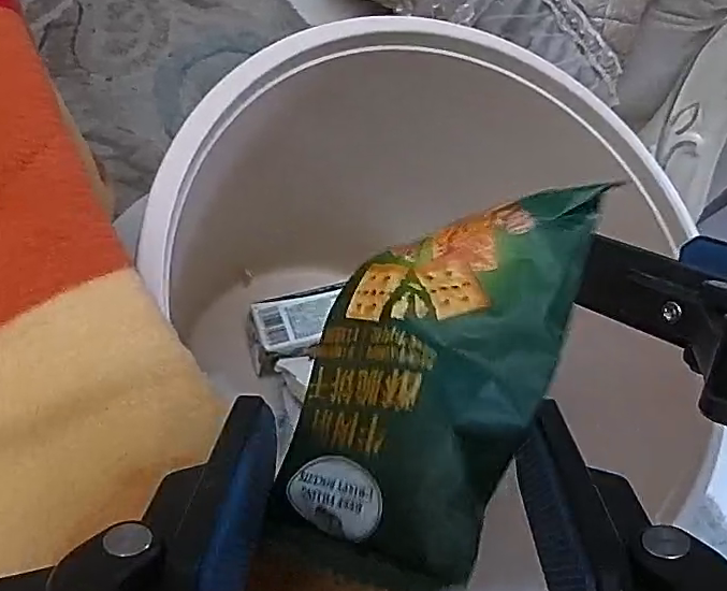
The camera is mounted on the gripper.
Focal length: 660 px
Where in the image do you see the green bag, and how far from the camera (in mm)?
(441, 385), 100 mm

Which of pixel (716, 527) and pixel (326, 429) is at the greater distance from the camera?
pixel (716, 527)

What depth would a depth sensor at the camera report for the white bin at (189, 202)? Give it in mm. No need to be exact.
229 mm

